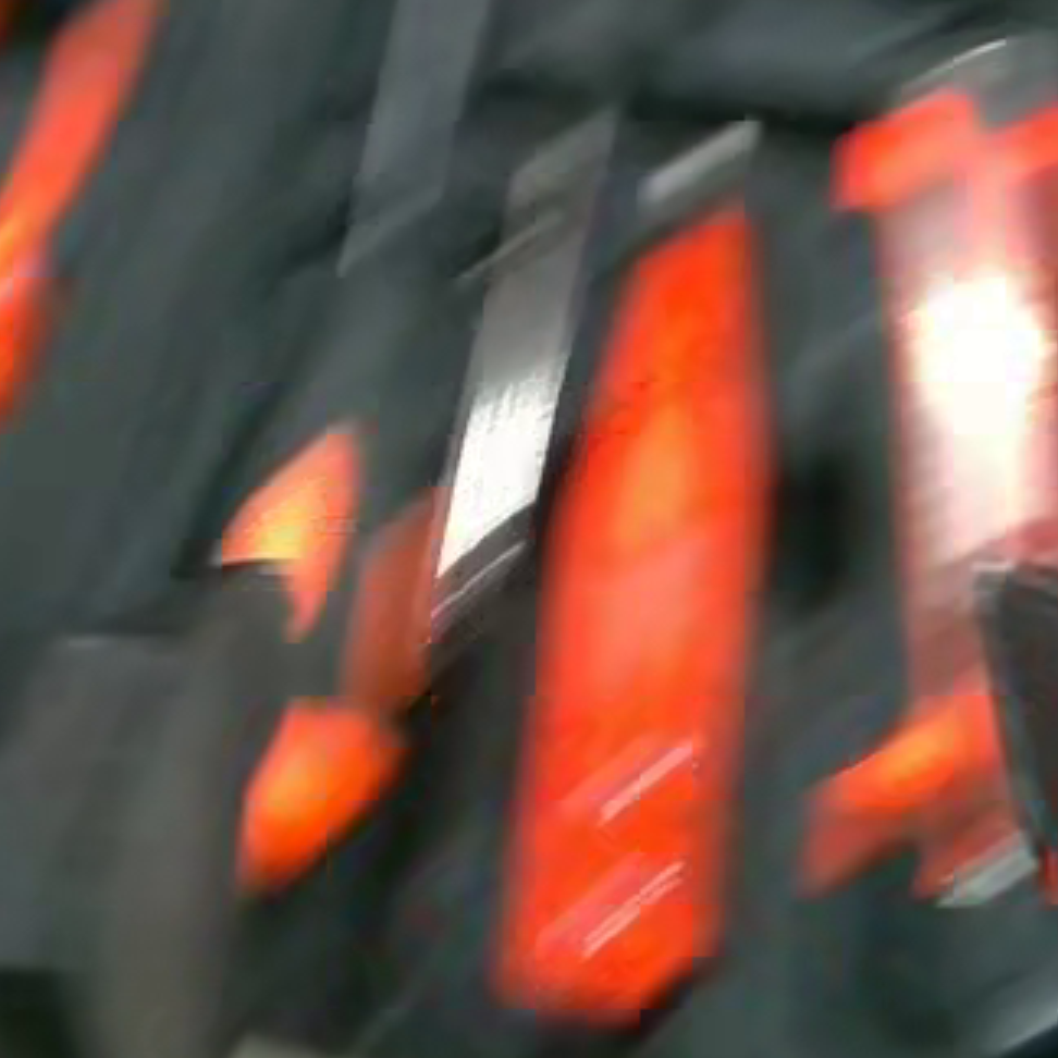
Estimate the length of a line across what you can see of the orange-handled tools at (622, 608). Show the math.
Physical size ≈ 2.5 cm
Edges: (542, 599), (753, 625)
Apparent size = √((753 − 542)² + (625 − 599)²) = 213 px
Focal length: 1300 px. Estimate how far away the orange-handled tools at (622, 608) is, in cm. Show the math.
Depth = focal length × physical size / apparent size = 1300 × 2.5 / 213 = 15.3 cm
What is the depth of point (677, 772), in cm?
14.3
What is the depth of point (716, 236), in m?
0.181
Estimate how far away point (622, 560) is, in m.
0.155
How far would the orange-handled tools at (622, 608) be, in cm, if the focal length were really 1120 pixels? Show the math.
Depth = focal length × physical size / apparent size = 1120 × 2.5 / 213 = 13.1 cm
